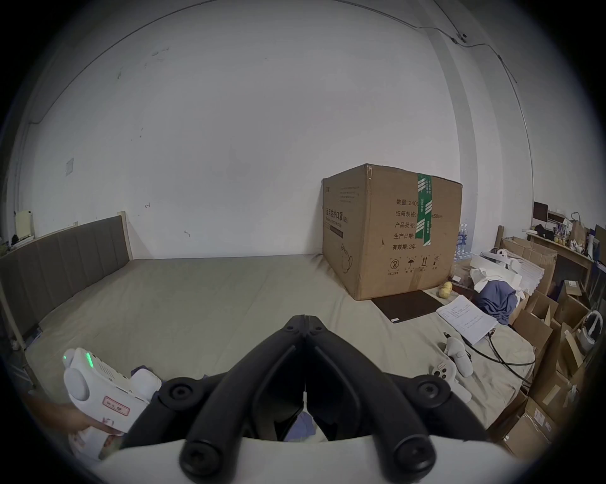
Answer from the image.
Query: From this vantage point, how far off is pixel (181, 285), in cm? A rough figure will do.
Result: 71cm
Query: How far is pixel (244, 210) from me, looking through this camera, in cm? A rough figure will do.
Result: 110cm
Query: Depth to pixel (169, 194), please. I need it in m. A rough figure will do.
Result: 0.98m
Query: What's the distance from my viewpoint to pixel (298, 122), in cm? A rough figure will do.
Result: 99cm
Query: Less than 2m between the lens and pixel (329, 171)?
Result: Yes
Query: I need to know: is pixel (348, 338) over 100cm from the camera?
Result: No
